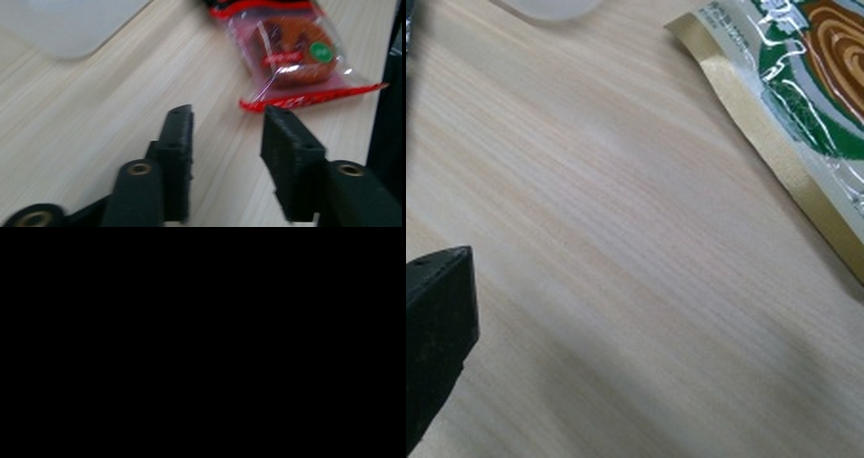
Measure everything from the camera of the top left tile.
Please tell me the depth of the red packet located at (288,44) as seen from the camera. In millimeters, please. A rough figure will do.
183mm.

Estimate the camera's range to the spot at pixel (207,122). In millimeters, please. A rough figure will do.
169mm.

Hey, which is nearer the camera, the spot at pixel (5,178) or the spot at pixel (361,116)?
The spot at pixel (5,178).

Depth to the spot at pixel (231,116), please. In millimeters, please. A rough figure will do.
174mm.

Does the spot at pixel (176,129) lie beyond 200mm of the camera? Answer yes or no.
No.

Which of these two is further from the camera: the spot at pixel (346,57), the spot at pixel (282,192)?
The spot at pixel (346,57).

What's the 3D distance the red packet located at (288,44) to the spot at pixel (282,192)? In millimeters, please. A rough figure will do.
129mm.

